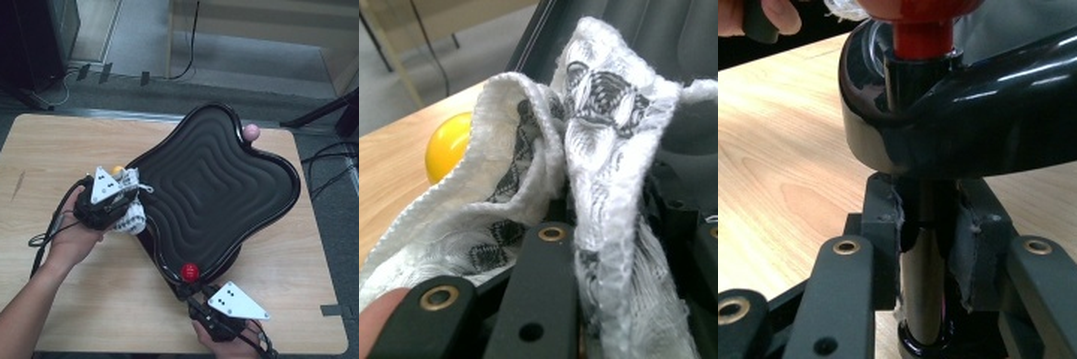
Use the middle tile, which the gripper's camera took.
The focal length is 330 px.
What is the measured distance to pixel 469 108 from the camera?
1.250 feet

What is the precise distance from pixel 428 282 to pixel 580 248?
0.101 ft

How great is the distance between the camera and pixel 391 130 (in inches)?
14.96

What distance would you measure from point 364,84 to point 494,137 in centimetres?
216.3

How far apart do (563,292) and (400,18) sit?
145.6cm

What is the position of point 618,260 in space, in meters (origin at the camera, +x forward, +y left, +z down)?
(0.064, -0.016, 0.016)

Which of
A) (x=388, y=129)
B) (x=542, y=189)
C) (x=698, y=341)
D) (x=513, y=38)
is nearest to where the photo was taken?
(x=698, y=341)

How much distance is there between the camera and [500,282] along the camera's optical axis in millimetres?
73

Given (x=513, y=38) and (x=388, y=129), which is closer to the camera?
(x=388, y=129)

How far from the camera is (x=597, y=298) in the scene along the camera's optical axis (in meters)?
0.06

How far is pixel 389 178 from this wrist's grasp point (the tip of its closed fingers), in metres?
0.27

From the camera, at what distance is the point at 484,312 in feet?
0.22

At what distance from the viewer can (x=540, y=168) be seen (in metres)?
0.10

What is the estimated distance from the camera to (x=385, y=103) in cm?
178.3

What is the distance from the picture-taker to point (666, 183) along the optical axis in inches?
3.34

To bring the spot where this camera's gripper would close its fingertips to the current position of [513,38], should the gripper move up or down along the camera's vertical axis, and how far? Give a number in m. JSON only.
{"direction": "up", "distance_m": 0.899}

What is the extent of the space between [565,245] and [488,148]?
0.150ft

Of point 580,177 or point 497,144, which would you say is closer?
point 580,177

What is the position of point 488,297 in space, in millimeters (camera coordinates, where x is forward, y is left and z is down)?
(71, 10, 25)

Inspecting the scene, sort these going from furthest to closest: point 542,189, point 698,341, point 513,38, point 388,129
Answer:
point 513,38 → point 388,129 → point 542,189 → point 698,341

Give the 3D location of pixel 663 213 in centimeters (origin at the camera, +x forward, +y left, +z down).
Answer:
(7.7, -3.1, 0.8)

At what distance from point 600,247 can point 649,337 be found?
21 mm

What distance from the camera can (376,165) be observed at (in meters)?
0.34

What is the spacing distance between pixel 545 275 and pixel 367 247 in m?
0.25

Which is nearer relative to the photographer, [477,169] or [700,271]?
[700,271]

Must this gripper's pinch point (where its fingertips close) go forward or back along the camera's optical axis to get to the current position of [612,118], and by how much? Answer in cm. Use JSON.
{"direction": "back", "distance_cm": 3.0}

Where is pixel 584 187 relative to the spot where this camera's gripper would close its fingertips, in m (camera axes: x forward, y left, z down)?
(-0.036, 0.015, 0.000)
